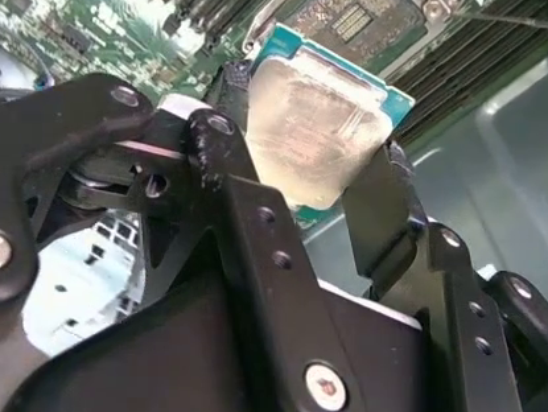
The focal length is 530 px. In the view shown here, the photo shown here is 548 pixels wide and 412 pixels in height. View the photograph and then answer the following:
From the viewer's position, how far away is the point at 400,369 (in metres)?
0.08

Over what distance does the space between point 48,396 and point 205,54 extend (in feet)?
0.81

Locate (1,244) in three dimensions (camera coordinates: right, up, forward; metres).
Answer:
(-0.033, -0.005, 0.063)

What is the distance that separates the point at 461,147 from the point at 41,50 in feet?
0.78

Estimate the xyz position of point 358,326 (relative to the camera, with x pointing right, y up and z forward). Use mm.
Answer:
(14, -19, 86)

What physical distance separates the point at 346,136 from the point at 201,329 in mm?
88

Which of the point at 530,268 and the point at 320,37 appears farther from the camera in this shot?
the point at 320,37

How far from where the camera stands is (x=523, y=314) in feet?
0.35

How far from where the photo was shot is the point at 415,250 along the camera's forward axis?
11.8cm

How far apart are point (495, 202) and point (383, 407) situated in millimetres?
205

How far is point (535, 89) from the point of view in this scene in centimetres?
28.1

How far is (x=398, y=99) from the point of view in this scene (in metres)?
0.14

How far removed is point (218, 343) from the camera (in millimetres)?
71

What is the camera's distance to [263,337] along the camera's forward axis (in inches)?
2.63

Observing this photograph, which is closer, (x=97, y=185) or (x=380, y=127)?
(x=97, y=185)

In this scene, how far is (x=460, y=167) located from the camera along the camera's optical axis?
0.944ft

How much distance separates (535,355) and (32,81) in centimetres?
29.0

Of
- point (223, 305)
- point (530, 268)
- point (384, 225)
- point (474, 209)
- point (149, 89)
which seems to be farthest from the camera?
point (149, 89)

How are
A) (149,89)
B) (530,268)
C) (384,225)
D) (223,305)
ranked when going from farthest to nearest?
(149,89) > (530,268) > (384,225) > (223,305)

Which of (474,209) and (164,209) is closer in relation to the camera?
(164,209)

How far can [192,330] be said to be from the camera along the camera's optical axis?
70mm

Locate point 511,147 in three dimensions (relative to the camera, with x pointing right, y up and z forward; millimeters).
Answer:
(123, 31, 270)

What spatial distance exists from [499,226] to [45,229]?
0.696 feet
